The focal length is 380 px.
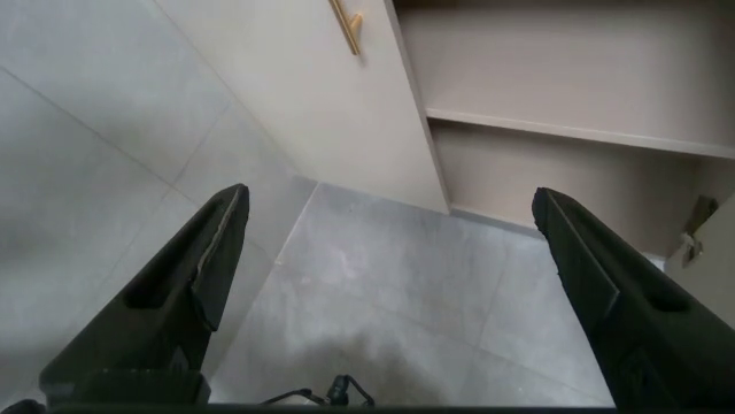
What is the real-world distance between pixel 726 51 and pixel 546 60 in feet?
0.644

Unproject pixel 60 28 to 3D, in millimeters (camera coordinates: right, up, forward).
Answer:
(-437, 255, 536)

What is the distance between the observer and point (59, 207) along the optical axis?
1.929ft

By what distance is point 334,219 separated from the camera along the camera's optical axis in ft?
3.407

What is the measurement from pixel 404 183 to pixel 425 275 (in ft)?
0.802

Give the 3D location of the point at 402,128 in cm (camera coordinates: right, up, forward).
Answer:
(5.9, 12.2, 59.2)

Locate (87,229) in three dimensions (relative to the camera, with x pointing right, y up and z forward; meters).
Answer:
(-0.467, -0.040, 0.628)

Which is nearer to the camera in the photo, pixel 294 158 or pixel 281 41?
pixel 281 41

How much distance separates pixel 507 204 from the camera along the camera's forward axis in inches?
29.59

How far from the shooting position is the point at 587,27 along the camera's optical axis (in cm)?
54.1

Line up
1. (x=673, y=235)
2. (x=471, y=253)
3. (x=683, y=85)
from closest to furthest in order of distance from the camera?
(x=683, y=85), (x=673, y=235), (x=471, y=253)

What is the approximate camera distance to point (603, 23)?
0.534m

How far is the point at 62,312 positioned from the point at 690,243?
989 mm

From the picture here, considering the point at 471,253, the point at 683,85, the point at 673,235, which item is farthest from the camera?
the point at 471,253

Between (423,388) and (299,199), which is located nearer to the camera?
(423,388)

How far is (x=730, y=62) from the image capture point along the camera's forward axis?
437 mm

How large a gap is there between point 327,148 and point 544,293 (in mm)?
540

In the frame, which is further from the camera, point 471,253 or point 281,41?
point 471,253

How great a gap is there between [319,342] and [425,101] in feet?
1.999

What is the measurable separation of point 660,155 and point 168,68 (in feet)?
2.973

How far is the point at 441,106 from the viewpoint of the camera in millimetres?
561

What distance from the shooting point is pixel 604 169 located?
0.706 metres

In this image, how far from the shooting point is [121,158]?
2.121ft
